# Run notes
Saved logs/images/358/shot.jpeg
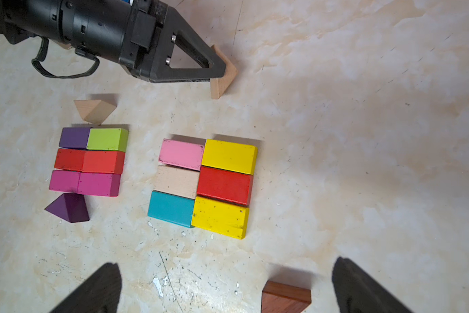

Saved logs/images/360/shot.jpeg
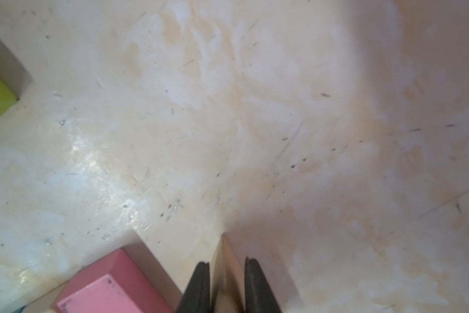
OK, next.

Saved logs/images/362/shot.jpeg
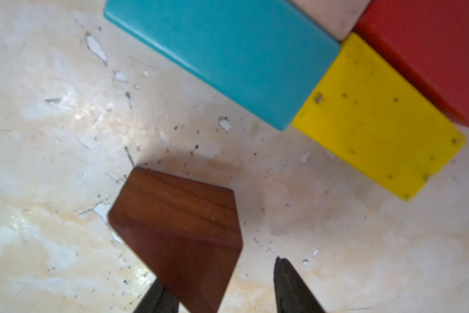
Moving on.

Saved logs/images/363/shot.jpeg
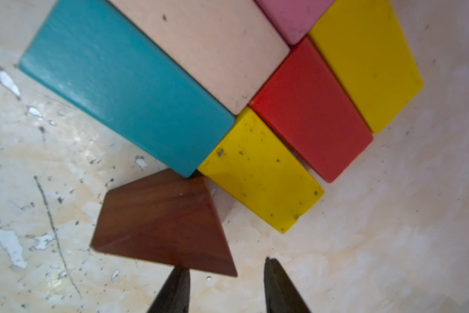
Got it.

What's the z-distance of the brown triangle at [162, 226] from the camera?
0.079 m.
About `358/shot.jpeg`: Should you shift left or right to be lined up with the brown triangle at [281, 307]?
Right.
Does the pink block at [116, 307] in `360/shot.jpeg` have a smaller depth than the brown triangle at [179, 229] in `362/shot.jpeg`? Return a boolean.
False
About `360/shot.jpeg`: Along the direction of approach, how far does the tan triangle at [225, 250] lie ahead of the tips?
0.016 m.
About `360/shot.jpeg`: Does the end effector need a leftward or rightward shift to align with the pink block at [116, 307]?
Left.
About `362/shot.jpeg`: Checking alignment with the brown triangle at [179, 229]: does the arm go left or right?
Left.
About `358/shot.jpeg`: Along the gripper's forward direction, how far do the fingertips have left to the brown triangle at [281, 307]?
0.058 m.
